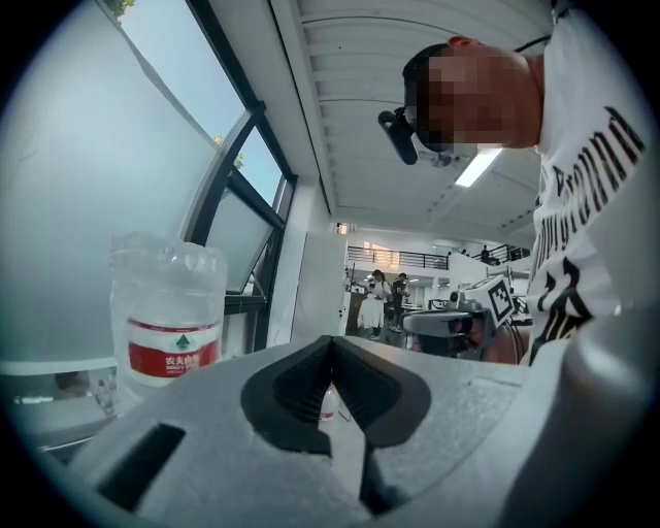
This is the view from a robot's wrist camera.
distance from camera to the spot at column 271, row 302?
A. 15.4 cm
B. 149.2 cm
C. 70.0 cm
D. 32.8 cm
B. 149.2 cm
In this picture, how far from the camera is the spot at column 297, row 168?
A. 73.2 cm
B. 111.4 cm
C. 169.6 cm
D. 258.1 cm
C. 169.6 cm
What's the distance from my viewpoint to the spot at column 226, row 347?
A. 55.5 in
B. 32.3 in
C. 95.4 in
A. 55.5 in
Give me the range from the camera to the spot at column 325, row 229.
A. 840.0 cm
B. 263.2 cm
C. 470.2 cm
B. 263.2 cm
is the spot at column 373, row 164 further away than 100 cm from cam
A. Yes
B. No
A. Yes
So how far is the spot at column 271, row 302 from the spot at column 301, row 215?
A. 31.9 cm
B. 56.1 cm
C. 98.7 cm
C. 98.7 cm
